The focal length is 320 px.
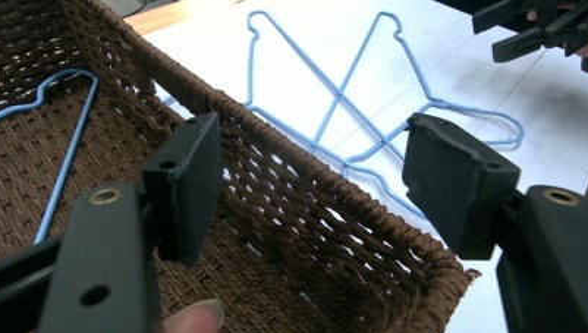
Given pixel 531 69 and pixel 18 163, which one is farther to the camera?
pixel 531 69

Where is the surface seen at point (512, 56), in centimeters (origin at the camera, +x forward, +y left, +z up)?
(31.9, -22.1, 11.1)

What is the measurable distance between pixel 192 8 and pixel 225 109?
0.43 m

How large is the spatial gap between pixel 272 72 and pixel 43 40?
0.23m

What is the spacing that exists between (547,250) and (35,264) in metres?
0.10

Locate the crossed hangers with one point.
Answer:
(340, 94)

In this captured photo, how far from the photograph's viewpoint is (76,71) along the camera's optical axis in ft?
1.07

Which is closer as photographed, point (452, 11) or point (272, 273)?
point (272, 273)

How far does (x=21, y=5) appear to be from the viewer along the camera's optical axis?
270 millimetres

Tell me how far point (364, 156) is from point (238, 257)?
0.15 meters

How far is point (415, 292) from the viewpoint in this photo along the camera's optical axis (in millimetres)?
126

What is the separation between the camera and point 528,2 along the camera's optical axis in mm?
344

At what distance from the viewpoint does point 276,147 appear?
0.16m

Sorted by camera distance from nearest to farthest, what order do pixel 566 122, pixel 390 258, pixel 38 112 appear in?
pixel 390 258
pixel 38 112
pixel 566 122

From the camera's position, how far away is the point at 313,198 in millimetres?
156

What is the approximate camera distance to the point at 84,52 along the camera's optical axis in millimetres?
307

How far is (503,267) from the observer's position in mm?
77

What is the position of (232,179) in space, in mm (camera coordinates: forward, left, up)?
(208, 40, -9)
